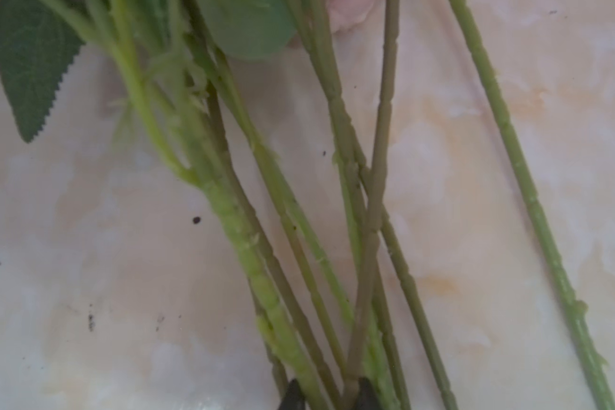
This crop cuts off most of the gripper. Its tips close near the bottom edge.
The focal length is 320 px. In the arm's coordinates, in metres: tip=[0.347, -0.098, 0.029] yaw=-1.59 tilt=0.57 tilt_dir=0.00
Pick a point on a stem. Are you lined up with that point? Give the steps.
Stem: at (574, 308)
Spot straight below the gripper: (324, 398)
Error right in the image: about 0.089 m
Error up in the image: about 0.021 m
Image right, in the arm's axes = (cos(yaw), sin(yaw)) = (cos(-1.59), sin(-1.59)) = (-0.019, -1.000)
Image up, in the arm's axes = (-sin(yaw), cos(yaw)) = (1.000, -0.019)
Move = error right * image right + error up * image up = 0.089 * (-0.019, -1.000) + 0.021 * (1.000, -0.019) = (0.019, -0.089) m
Goal = tip + move = (0.347, -0.098) + (0.019, -0.089) = (0.366, -0.187) m
Length of the move = sqrt(0.019^2 + (-0.089)^2) = 0.091 m
Lined up (within 0.02 m)? 0.091 >= 0.02, so no
